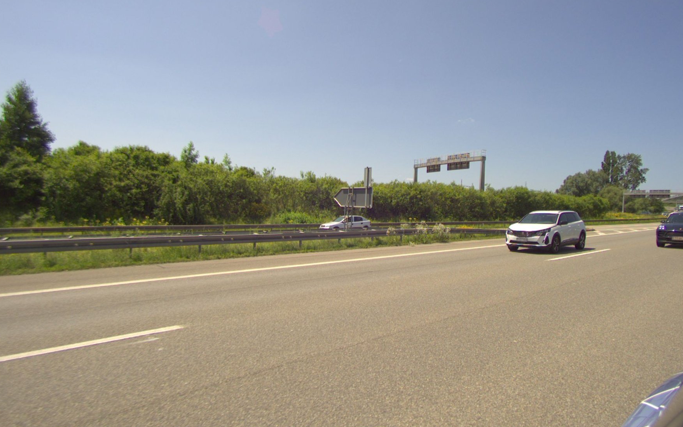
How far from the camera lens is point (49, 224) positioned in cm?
2632

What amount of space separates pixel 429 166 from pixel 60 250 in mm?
68084

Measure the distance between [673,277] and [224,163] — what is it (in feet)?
111

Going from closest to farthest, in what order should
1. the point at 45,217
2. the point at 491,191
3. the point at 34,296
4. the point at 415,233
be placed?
the point at 34,296 < the point at 415,233 < the point at 45,217 < the point at 491,191

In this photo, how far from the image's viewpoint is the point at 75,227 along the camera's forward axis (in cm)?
2329

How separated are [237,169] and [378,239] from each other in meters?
21.9

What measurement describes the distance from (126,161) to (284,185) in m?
12.8

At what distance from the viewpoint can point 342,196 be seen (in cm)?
2048

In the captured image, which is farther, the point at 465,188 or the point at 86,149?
the point at 465,188

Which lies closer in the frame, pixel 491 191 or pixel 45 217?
pixel 45 217

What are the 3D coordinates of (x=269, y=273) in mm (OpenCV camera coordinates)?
(-1758, 1418, 9464)

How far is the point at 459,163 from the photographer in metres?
66.1

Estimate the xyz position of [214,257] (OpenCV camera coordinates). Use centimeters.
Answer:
(-395, 132, 1210)

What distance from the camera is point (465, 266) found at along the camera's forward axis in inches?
419

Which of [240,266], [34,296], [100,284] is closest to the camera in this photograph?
[34,296]

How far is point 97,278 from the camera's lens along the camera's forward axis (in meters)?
8.51

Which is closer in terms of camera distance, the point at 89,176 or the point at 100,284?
the point at 100,284

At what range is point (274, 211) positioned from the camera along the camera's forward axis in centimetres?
3606

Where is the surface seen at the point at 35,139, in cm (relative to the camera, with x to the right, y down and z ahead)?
(-2282, -535, 2898)

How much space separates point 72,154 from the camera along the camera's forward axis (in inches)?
1223

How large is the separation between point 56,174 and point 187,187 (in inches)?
340

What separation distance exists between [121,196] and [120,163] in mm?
2955

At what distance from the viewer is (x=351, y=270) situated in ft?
32.2
